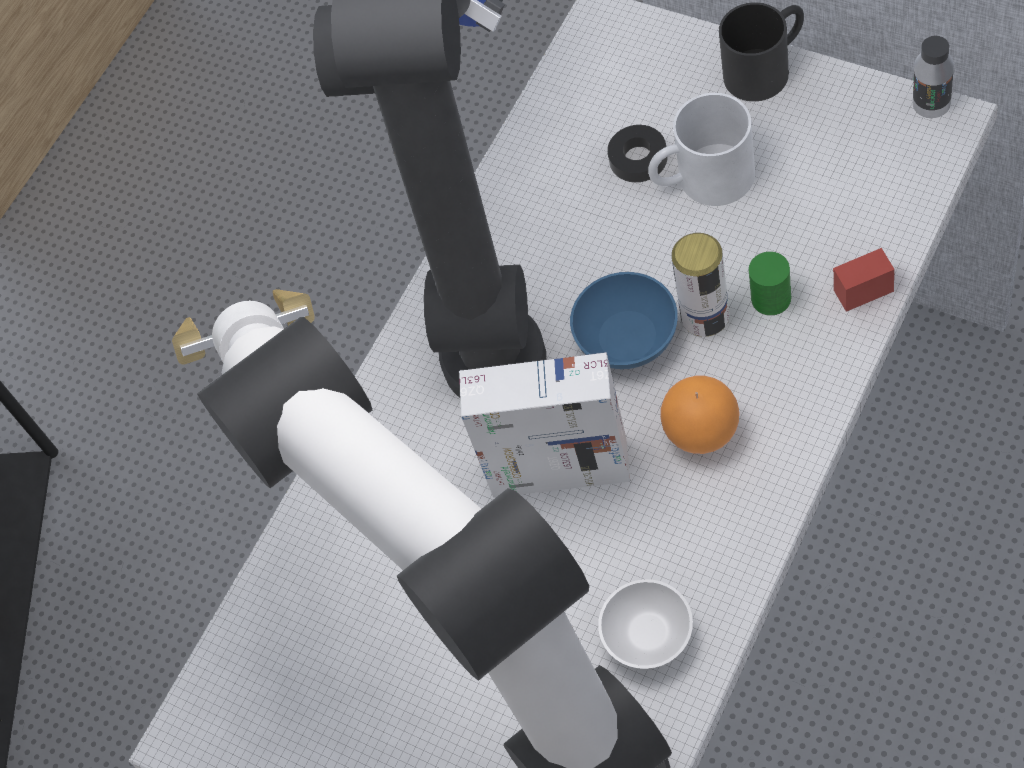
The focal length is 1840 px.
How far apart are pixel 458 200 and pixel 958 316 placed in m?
1.301

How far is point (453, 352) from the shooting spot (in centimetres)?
200.8

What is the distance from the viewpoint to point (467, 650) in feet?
4.622

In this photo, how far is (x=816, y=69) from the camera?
2.155 m

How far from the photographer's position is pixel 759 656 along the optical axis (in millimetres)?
2609

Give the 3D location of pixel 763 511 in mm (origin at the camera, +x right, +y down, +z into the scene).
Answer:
(260, 132, 1898)

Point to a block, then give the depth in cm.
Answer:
(863, 279), 195.7 cm

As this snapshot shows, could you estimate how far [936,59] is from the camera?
6.607 ft

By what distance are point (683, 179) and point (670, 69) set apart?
0.180 m

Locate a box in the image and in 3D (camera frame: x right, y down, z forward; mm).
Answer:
[545, 424], at (33, 40, 1815)

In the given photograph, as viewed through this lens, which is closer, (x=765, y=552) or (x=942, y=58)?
(x=765, y=552)

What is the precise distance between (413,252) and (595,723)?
5.094 feet

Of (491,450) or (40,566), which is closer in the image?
(491,450)

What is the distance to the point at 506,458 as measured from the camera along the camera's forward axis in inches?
73.85

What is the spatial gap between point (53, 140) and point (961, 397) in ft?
5.358

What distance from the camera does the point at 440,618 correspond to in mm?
1403

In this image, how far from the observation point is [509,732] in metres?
1.828

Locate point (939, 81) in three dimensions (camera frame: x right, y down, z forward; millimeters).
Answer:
(474, -335, 2038)

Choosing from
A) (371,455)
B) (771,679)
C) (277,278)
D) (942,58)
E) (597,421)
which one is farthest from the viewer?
(277,278)
